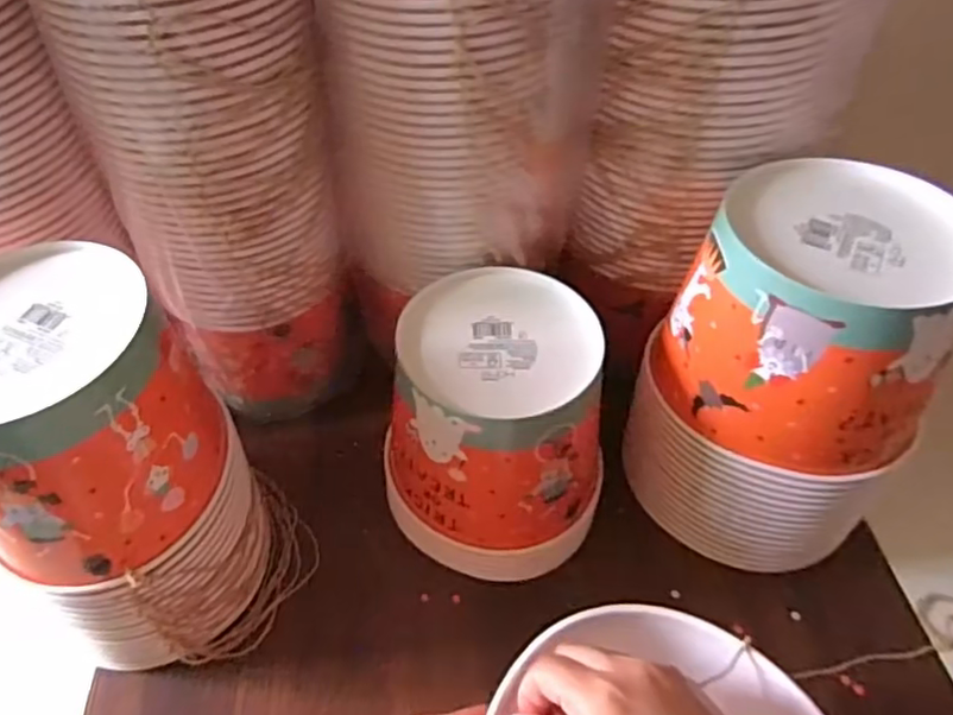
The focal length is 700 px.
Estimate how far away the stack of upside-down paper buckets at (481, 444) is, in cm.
49.6
